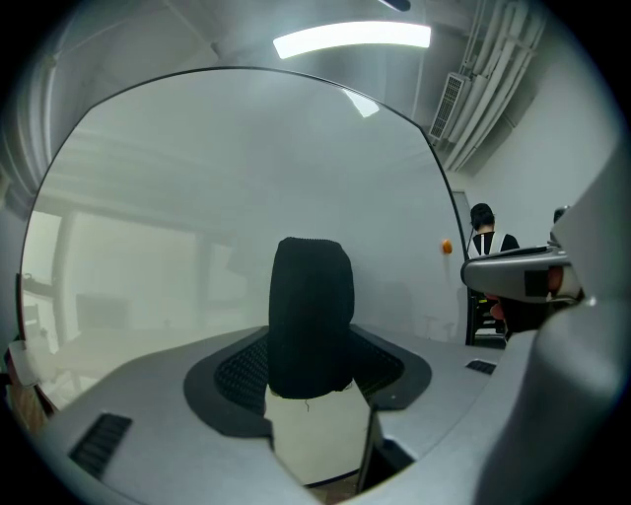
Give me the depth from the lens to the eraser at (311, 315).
8.3 cm
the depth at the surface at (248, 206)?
15.8 cm
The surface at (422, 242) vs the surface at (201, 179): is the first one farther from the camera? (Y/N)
Y
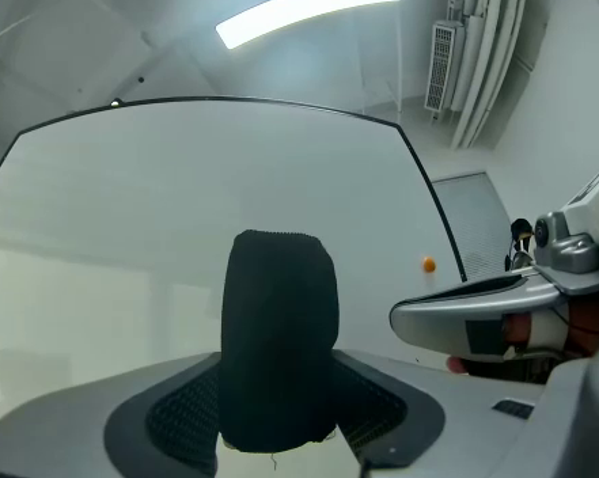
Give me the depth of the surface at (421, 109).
244.8 cm
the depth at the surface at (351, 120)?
53.8 cm
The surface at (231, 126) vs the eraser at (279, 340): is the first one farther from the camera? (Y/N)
Y
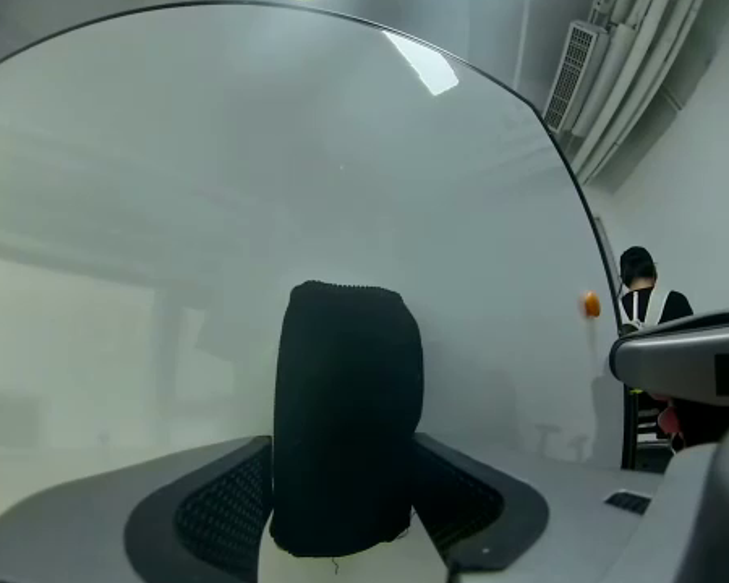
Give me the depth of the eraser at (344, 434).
7.6 cm
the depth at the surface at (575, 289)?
23.5 cm
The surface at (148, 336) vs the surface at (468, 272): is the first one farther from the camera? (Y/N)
N
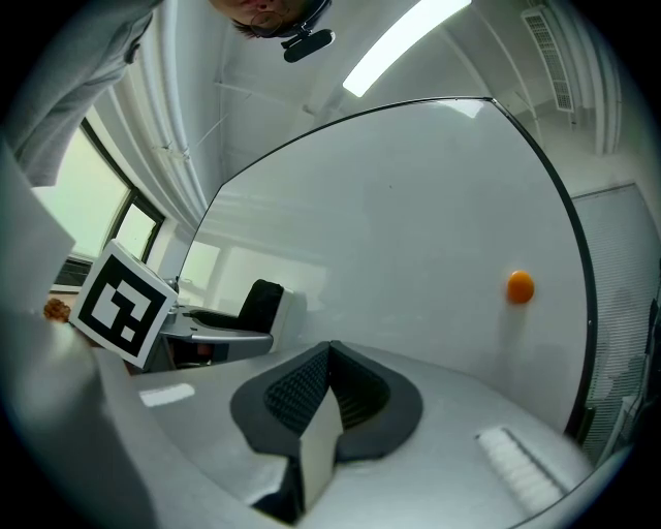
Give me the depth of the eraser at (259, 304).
17.8 cm
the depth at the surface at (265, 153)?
219.4 cm
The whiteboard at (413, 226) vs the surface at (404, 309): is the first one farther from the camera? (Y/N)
Y
